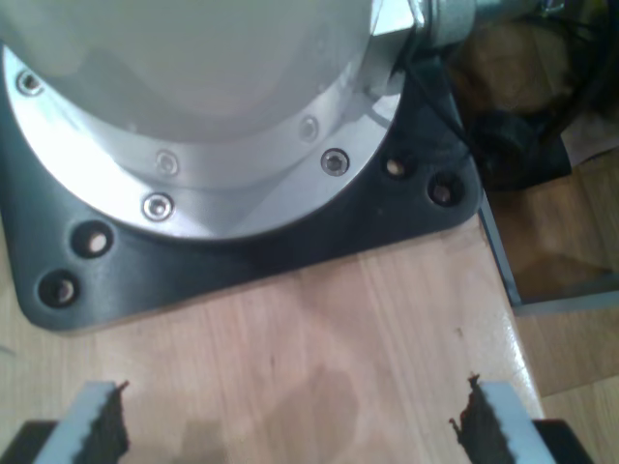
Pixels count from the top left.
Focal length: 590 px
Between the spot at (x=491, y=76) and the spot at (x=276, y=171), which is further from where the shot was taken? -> the spot at (x=491, y=76)
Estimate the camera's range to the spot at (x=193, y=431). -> 17.4 cm
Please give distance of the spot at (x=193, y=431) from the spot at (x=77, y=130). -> 9.4 cm
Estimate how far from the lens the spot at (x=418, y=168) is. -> 18.8 cm
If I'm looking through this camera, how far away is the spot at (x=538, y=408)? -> 18.1 cm
